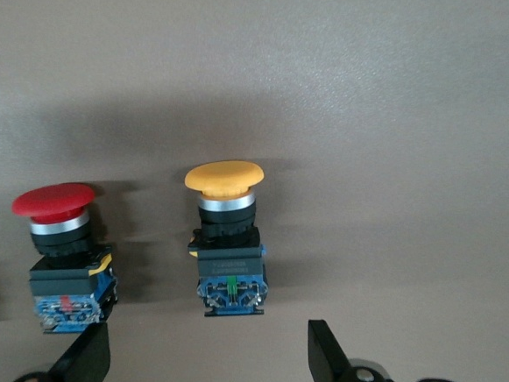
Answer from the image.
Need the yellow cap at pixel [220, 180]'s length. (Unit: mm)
39

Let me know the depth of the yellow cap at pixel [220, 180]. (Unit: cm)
16.4

